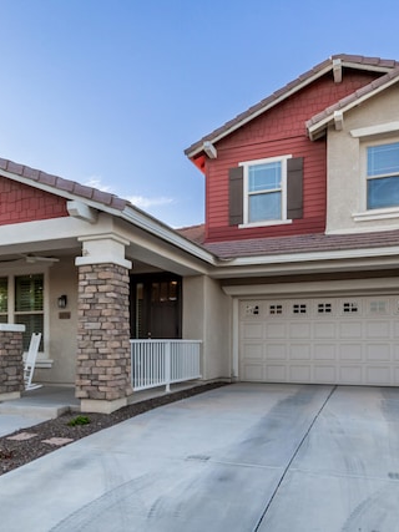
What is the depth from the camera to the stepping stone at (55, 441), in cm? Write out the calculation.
Opposite edges: (41, 441), (72, 441)
Actual span parallel to the image plane ≈ 34.8 cm
Span in the image = 72 − 41 = 31 px
Focal length ≈ 450 px
Distance = focal length × actual span / span in the image = 450 × 34.8 / 31 = 505.2 cm
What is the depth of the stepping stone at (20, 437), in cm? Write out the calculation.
Opposite edges: (7, 439), (37, 434)
Actual span parallel to the image plane ≈ 35.0 cm
Span in the image = √((37 − 7)² + (439 − 434)²) = 30 px
Distance = focal length × actual span / span in the image = 450 × 35.0 / 30 = 525.0 cm
